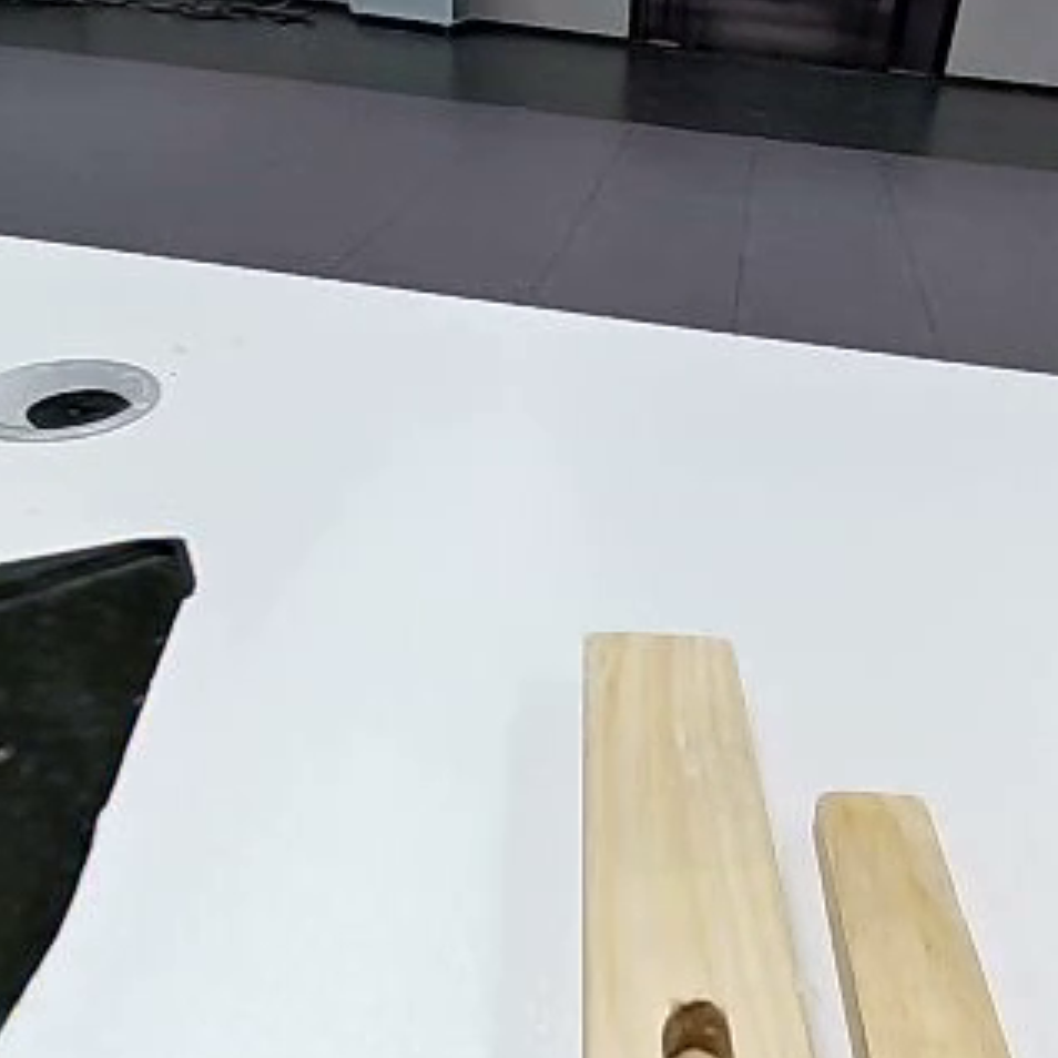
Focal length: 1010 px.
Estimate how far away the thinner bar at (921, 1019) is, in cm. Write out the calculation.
Physical span ≈ 2.5 cm
Edges: (848, 1033), (992, 1006)
Span in pixels = sqrt((992 - 848)^2 + (1033 - 1006)^2) = 147 px
Distance = focal length * physical span / span in pixels = 1010 * 2.5 / 147 = 17.2 cm
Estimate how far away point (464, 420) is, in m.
0.356
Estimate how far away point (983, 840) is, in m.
0.220
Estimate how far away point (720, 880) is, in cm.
18.0
